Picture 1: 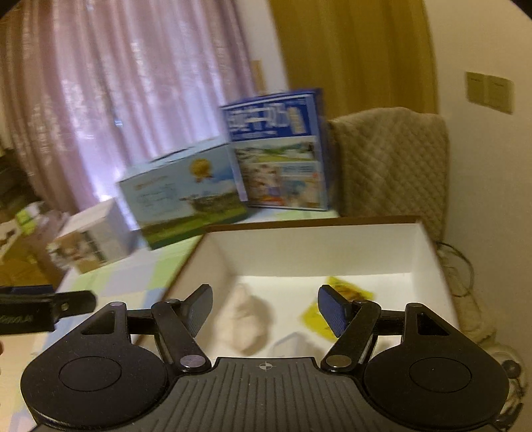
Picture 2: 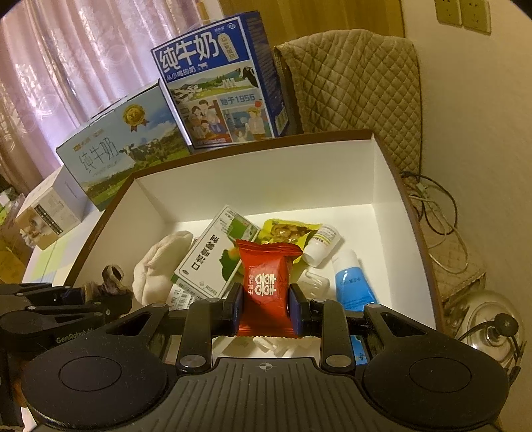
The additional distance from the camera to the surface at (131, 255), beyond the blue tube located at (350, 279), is 8.6cm.
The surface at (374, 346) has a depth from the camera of 7.0cm.
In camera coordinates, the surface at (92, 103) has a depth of 105.1cm.
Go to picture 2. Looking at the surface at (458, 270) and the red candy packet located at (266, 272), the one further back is the surface at (458, 270).
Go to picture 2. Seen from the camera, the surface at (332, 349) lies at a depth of 6.4cm.
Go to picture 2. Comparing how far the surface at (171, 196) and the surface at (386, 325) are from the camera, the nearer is the surface at (386, 325).
